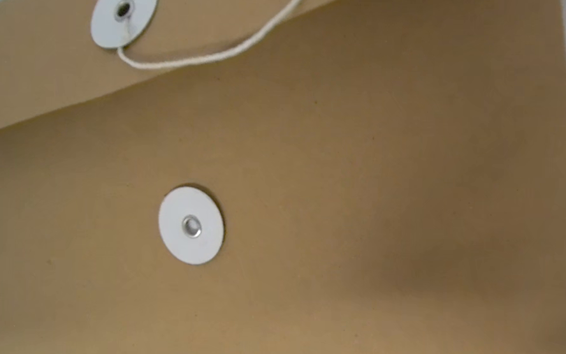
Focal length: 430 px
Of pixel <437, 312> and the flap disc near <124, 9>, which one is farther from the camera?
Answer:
The flap disc near <124, 9>.
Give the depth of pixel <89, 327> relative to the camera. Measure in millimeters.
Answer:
About 187 mm.
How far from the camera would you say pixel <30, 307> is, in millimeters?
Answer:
About 201 mm.
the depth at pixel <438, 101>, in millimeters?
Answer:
About 121 mm.
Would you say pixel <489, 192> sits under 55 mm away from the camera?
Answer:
No.
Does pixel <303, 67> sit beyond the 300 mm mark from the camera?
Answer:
No.
